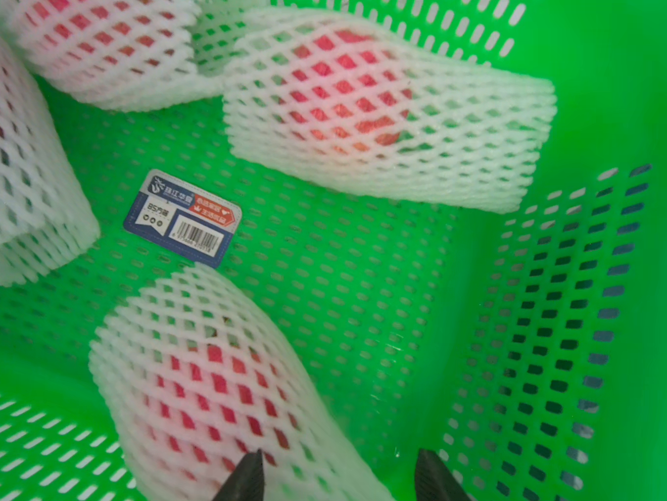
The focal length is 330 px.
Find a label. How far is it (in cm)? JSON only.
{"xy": [180, 217], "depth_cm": 17.4}
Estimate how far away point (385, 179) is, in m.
0.145
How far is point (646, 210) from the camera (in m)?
0.107
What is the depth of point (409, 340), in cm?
17.8
